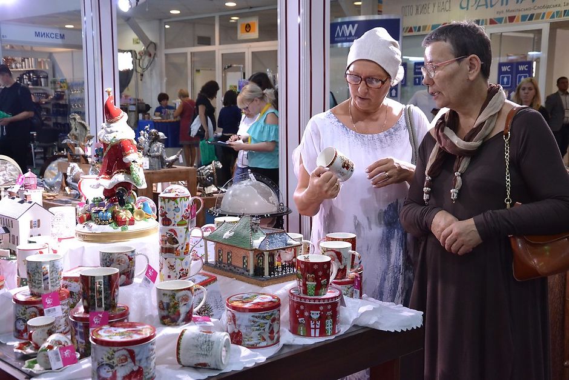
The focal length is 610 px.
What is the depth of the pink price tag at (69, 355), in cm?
120.6
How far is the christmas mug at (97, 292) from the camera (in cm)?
128.8
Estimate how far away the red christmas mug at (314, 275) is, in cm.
137.4
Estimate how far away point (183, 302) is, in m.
1.371
